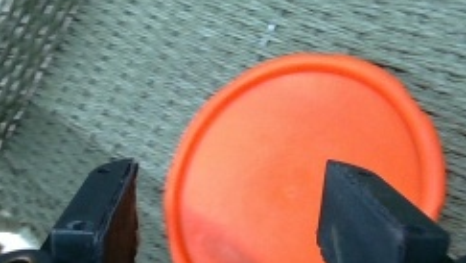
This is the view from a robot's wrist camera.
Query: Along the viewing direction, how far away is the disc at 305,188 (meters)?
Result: 0.22 meters
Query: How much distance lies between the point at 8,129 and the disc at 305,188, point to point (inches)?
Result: 11 inches
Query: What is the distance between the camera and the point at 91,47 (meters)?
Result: 0.34 meters
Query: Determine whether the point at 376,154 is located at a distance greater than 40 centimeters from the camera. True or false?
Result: false
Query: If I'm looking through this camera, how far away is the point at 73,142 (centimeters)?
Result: 32 centimeters
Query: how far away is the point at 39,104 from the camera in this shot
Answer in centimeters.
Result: 35 centimeters
